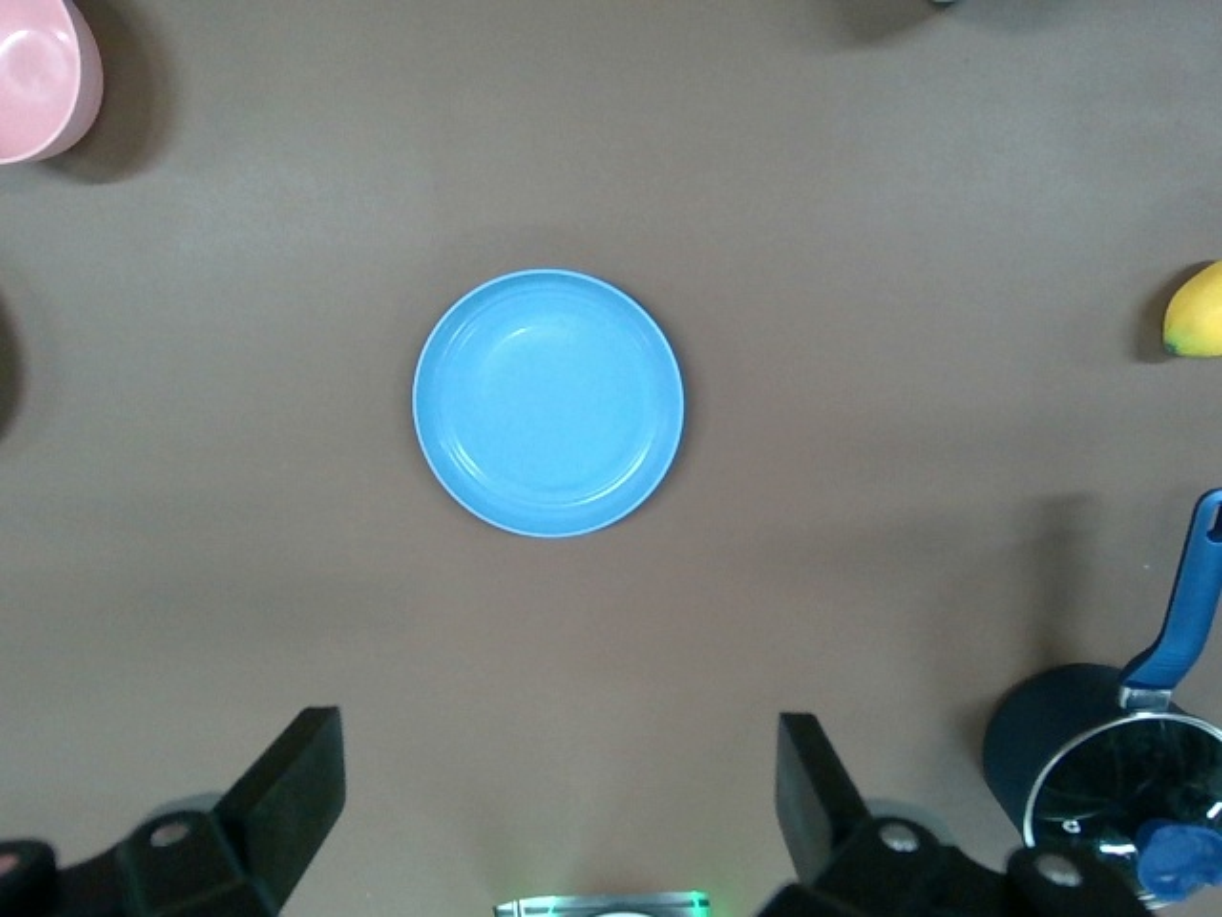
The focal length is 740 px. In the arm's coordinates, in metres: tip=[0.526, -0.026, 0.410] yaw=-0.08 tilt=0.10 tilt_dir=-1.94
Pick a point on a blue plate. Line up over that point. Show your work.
Blue plate: at (548, 386)
Going straight down, the gripper lands at: (610, 429)
Offset right in the image ≈ -0.046 m
Offset up in the image ≈ 0.032 m
Image right, in the arm's axes = (cos(yaw), sin(yaw)) = (cos(-0.08), sin(-0.08)) = (0.997, -0.080)
Image up, in the arm's axes = (-sin(yaw), cos(yaw)) = (0.080, 0.997)
Move = offset right · image right + offset up · image up = -0.046 · (0.997, -0.080) + 0.032 · (0.080, 0.997) = (-0.043, 0.036) m
New position = tip + move = (0.526, -0.026) + (-0.043, 0.036) = (0.483, 0.010) m
Distance to move = √((-0.043)² + 0.036²) = 0.056 m
Lined up before the move (within 0.02 m)? 0.056 ≥ 0.02, so no
